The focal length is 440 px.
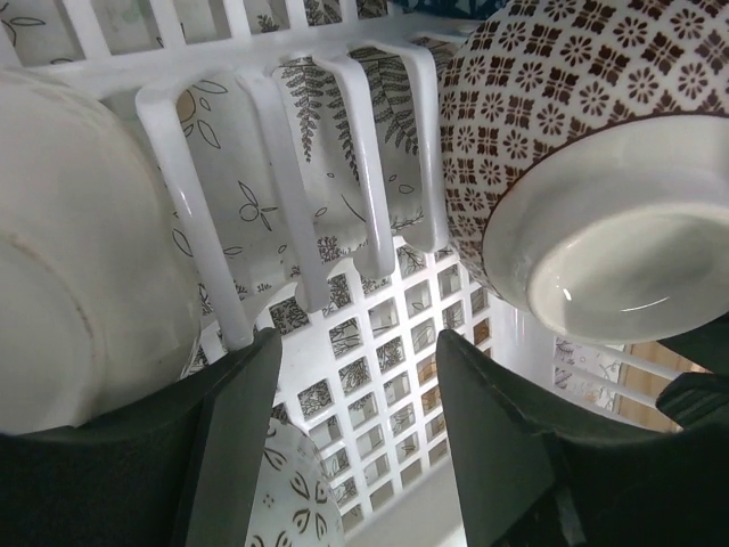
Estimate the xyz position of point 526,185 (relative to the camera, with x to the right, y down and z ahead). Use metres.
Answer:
(0.040, -0.024, 0.110)

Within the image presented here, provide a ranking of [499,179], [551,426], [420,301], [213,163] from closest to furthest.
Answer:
[551,426] < [499,179] < [213,163] < [420,301]

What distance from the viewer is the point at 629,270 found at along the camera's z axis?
0.376ft

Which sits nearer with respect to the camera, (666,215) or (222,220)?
(666,215)

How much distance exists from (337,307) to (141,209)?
0.324ft

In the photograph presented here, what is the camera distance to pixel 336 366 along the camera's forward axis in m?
0.184

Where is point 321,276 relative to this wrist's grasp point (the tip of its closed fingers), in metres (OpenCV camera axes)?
(-0.008, -0.020, -0.035)

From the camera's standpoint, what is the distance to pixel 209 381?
0.314 ft

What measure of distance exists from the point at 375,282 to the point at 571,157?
0.319ft

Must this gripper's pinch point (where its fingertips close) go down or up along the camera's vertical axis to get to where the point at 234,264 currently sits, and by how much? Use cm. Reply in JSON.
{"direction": "up", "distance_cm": 2.4}

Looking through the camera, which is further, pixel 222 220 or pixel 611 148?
pixel 222 220

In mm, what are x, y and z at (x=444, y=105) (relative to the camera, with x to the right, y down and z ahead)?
(22, -49, 122)

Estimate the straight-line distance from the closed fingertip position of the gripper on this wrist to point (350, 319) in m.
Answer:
0.033

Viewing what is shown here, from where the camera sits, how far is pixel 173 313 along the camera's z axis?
93mm

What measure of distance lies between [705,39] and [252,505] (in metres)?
0.153

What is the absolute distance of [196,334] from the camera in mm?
104

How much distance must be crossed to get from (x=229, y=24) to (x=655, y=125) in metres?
0.117

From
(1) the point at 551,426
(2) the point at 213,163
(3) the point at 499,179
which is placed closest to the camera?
(1) the point at 551,426

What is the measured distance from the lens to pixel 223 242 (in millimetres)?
153

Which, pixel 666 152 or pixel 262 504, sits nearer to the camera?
pixel 666 152

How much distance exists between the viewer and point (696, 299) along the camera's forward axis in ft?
0.376

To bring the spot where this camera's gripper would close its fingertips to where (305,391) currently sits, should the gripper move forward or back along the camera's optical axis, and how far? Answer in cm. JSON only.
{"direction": "forward", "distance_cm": 2.8}

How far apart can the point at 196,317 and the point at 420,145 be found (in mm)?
76

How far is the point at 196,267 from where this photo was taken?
0.100m

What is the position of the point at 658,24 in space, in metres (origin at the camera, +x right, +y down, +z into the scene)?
(0.062, -0.055, 0.093)

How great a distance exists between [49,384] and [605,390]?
1.318 ft

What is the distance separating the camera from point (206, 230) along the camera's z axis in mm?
95
